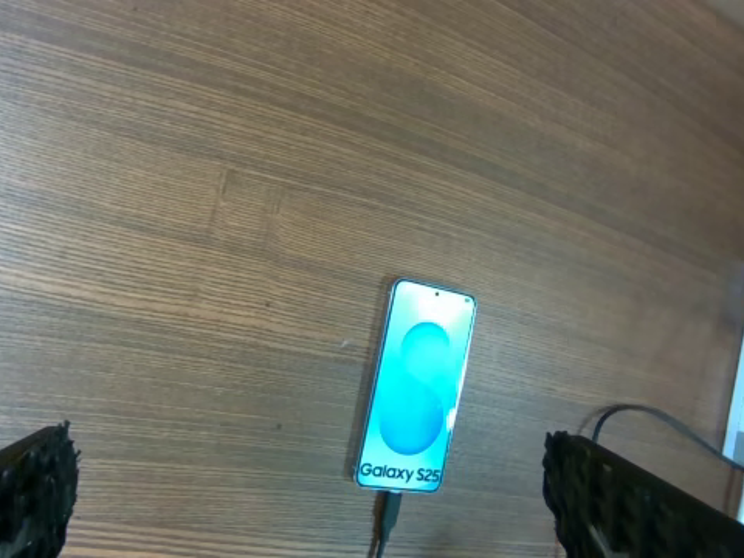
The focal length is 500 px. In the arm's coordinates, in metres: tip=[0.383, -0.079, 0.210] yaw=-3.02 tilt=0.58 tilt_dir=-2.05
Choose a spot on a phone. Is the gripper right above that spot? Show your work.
Phone: pixel (431, 310)
Where the gripper would land: (189, 339)
Gap right in the image ~ 0.166 m
Gap up in the image ~ 0.017 m
Image right, in the arm's axes = (cos(yaw), sin(yaw)) = (cos(-3.02), sin(-3.02)) = (-0.993, -0.121)
Image up, in the arm's axes = (-sin(yaw), cos(yaw)) = (0.121, -0.993)
Move = gap right * image right + gap up * image up = 0.166 * (-0.993, -0.121) + 0.017 * (0.121, -0.993) = (-0.163, -0.037) m
New position = tip + move = (0.383, -0.079) + (-0.163, -0.037) = (0.220, -0.116) m
Length of the move = sqrt((-0.163)**2 + (-0.037)**2) = 0.167 m
Lined up (within 0.02 m)? 0.167 >= 0.02, so no
